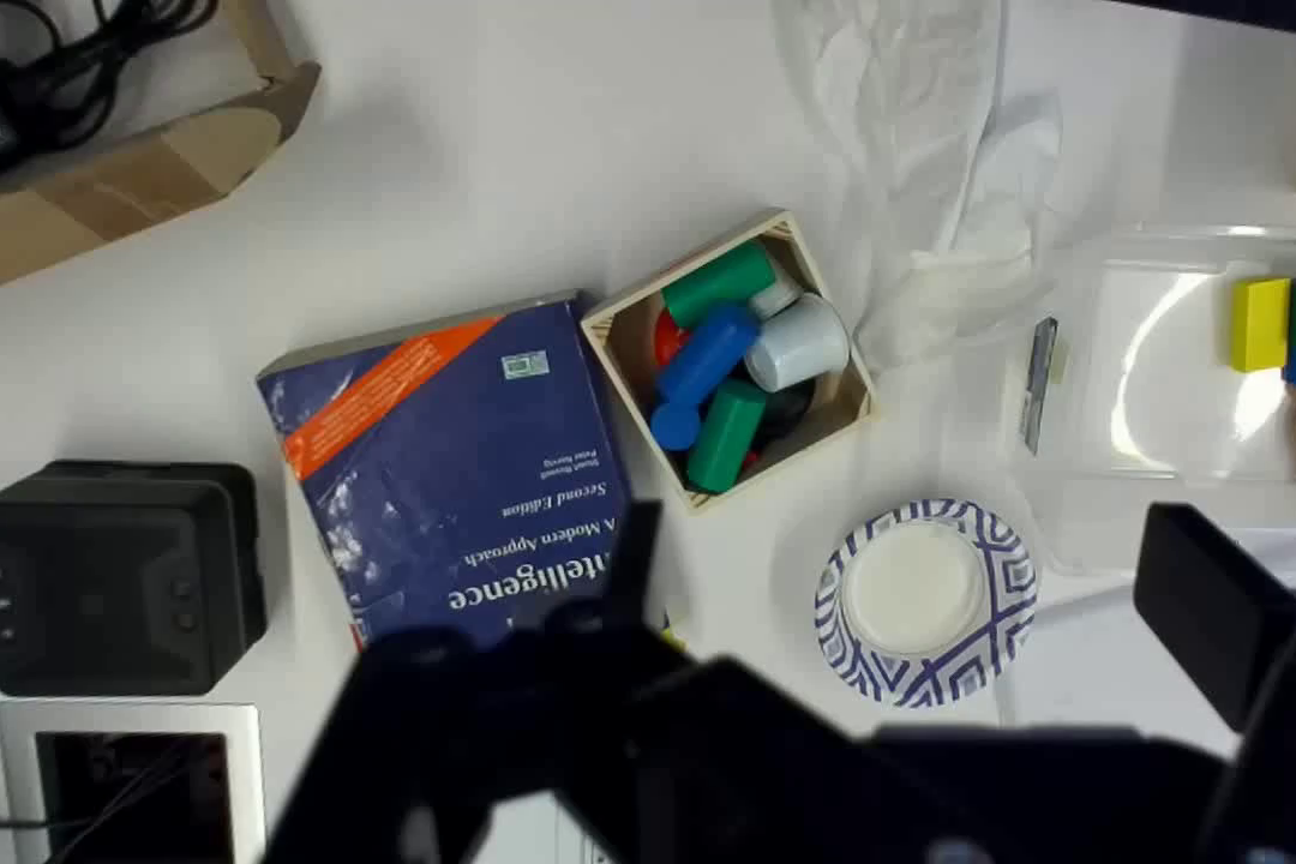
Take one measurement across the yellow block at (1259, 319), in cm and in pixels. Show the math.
True size ≈ 5.9 cm
Edge pixels: (1257, 369), (1261, 279)
Size in pixels = √((1261 - 1257)² + (369 - 279)²) = 90 px
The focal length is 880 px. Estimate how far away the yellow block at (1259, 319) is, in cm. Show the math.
Depth = focal length × true size / size in pixels = 880 × 5.9 / 90 = 57.7 cm
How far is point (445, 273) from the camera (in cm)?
53.3
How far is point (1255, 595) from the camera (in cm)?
12.6
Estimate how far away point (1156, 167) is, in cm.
55.8
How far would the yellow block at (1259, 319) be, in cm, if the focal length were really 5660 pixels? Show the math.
Depth = focal length × true size / size in pixels = 5660 × 5.9 / 90 = 371.0 cm
